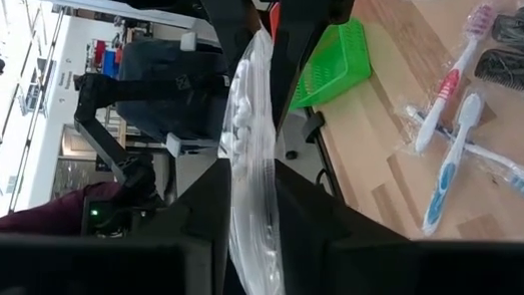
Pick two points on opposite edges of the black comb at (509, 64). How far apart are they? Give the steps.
Real span: about 3.0 cm
Edge pixels: (505, 85), (513, 52)
Span in pixels = sqrt((513 - 505)^2 + (85 - 52)^2) = 34 px
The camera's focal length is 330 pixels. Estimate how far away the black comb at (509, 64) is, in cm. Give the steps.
Distance from the camera = focal length * real span / span in pixels = 330 * 3.0 / 34 = 29.1 cm
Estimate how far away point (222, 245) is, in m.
0.074
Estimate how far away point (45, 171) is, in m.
4.778
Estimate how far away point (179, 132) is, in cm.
200.0
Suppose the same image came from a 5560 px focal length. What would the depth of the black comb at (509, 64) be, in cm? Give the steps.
Distance from the camera = focal length * real span / span in pixels = 5560 * 3.0 / 34 = 490.6 cm
